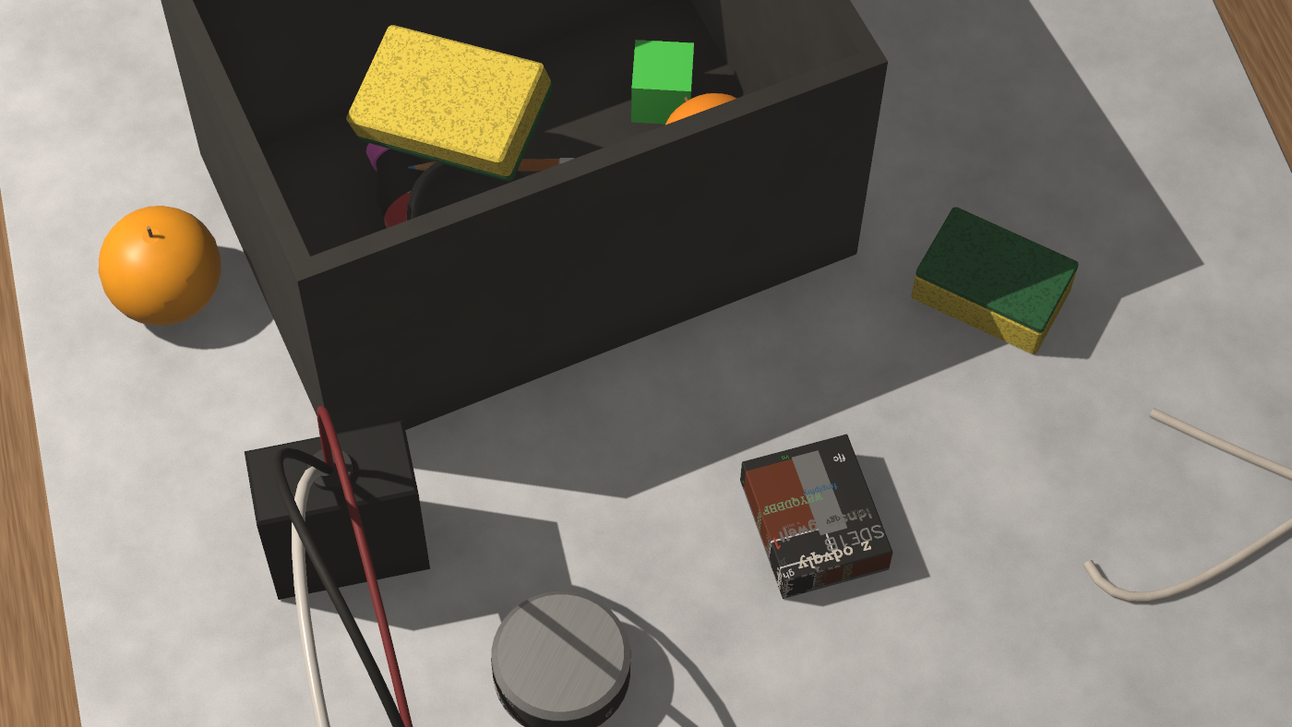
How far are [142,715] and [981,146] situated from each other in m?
0.691

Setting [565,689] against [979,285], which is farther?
[979,285]

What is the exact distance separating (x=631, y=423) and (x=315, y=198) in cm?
27.8

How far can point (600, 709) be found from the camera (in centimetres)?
148.7

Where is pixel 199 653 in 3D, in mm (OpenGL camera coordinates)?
(-277, -180, -1534)

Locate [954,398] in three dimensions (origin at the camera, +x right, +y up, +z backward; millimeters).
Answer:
(204, -23, -1629)

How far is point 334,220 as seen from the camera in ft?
5.538

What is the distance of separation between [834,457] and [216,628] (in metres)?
0.404

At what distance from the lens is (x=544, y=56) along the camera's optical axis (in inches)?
69.21

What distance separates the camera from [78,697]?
1.520 metres

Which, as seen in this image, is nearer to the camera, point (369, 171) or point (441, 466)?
point (441, 466)

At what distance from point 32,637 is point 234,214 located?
104.1 cm

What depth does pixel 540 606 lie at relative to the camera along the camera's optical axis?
151.4 centimetres

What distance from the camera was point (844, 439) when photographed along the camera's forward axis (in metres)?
1.581

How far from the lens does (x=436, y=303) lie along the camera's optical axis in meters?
1.498

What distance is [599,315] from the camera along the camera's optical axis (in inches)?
62.89

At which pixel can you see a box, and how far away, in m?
(815, 516), 1.554 m
